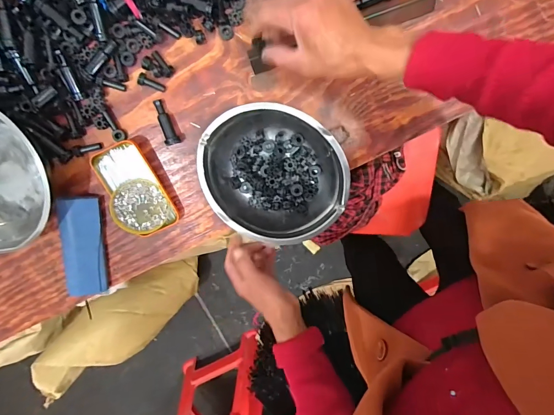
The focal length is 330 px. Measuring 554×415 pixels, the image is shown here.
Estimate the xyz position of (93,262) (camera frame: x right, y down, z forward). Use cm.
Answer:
(-29.5, 8.8, 53.6)

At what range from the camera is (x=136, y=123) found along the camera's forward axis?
50.6 cm

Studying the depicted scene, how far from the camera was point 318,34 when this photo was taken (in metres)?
0.337

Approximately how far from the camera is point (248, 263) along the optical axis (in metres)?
0.474

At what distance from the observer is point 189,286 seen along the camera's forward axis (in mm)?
1249

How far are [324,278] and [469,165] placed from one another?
2.301ft

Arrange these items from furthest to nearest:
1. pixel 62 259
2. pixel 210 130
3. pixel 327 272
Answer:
pixel 327 272
pixel 62 259
pixel 210 130

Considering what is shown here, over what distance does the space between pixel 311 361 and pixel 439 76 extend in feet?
1.192

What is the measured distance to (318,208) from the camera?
1.730 ft

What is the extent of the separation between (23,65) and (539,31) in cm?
73.3

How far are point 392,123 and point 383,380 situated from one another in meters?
0.371

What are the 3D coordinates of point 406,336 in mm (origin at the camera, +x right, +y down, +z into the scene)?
(170, 168, 435)

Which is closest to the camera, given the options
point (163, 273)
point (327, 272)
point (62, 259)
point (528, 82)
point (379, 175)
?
point (528, 82)

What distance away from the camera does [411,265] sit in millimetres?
1381

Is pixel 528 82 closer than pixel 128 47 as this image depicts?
Yes

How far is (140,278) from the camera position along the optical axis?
110.5 cm

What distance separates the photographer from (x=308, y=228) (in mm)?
506

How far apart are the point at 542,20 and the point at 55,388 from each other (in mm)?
1559

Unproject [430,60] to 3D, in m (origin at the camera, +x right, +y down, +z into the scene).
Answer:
(0.141, -0.134, 0.305)

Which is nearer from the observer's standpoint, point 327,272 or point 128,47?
point 128,47

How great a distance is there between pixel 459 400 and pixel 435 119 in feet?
1.340

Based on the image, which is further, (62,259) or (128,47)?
(62,259)

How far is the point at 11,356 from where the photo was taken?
112.9 centimetres
